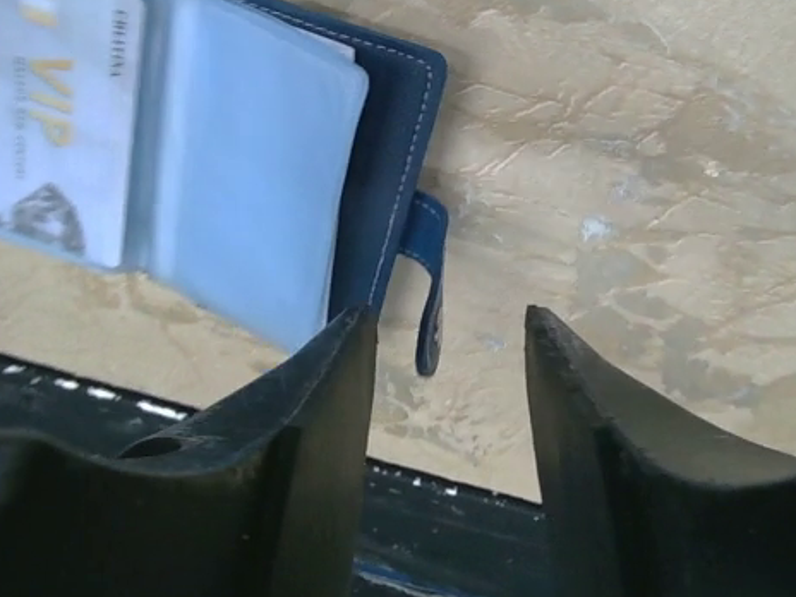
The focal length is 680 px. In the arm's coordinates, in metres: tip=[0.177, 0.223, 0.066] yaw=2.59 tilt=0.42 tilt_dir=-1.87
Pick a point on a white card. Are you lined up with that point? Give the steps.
White card: at (42, 42)
Spot straight below the gripper: (472, 212)
Offset right in the image ~ -0.111 m
Offset up in the image ~ 0.052 m
Image right, in the arm's axes = (cos(yaw), sin(yaw)) = (cos(2.59), sin(2.59)) = (-0.852, 0.524)
Image up, in the arm's axes = (-sin(yaw), cos(yaw)) = (-0.524, -0.852)
Move = offset right * image right + offset up * image up = -0.111 * (-0.852, 0.524) + 0.052 * (-0.524, -0.852) = (0.067, -0.102) m
New position = tip + move = (0.177, 0.223) + (0.067, -0.102) = (0.244, 0.121) m
Length of the move = sqrt(0.067**2 + (-0.102)**2) = 0.122 m
Lined up (within 0.02 m)? 0.122 >= 0.02, so no
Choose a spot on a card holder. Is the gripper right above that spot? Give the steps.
Card holder: at (237, 162)
Spot straight below the gripper: (472, 212)
Offset right in the image ~ -0.059 m
Offset up in the image ~ 0.022 m
Image right, in the arm's axes = (cos(yaw), sin(yaw)) = (cos(2.59), sin(2.59)) = (-0.852, 0.524)
Image up, in the arm's axes = (-sin(yaw), cos(yaw)) = (-0.524, -0.852)
Move = offset right * image right + offset up * image up = -0.059 * (-0.852, 0.524) + 0.022 * (-0.524, -0.852) = (0.039, -0.050) m
New position = tip + move = (0.177, 0.223) + (0.039, -0.050) = (0.216, 0.173) m
Length of the move = sqrt(0.039**2 + (-0.050)**2) = 0.063 m
Lined up (within 0.02 m)? 0.063 >= 0.02, so no
